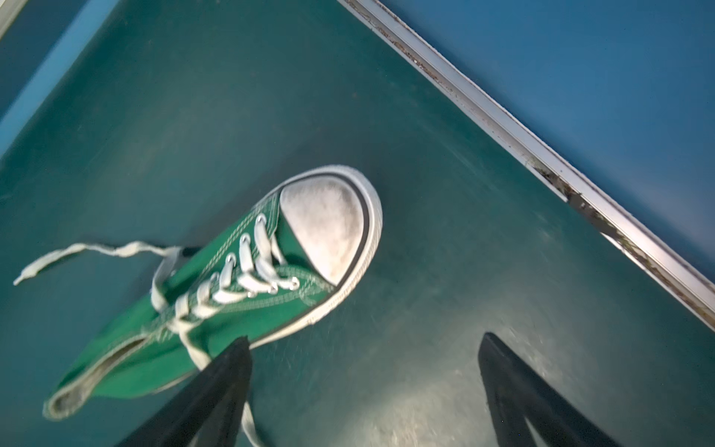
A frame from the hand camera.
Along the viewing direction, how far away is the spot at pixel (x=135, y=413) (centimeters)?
22.4 centimeters
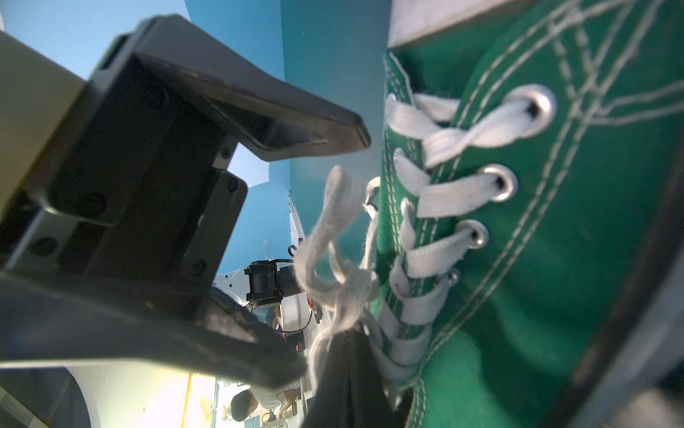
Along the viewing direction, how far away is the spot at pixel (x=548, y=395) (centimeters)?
6.1 centimeters
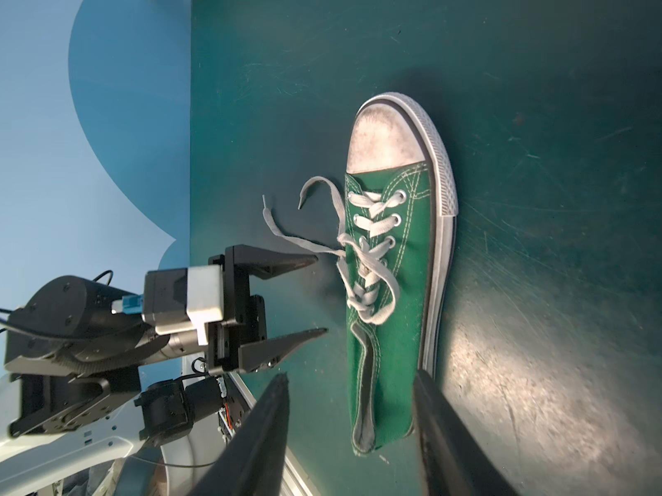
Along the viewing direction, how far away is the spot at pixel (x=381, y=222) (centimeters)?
20.4 centimeters
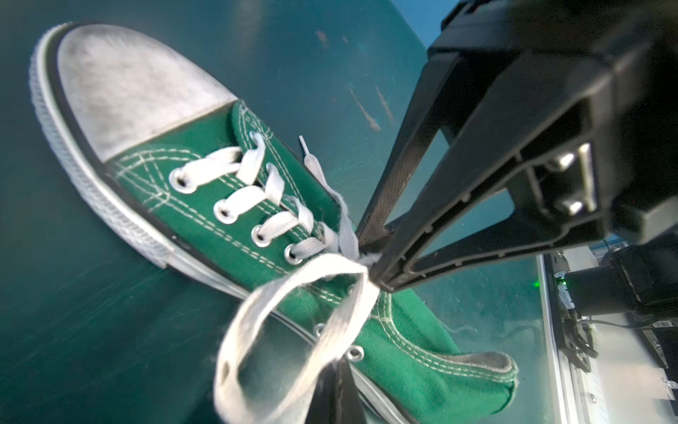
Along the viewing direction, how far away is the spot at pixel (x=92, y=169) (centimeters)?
8.1 centimeters
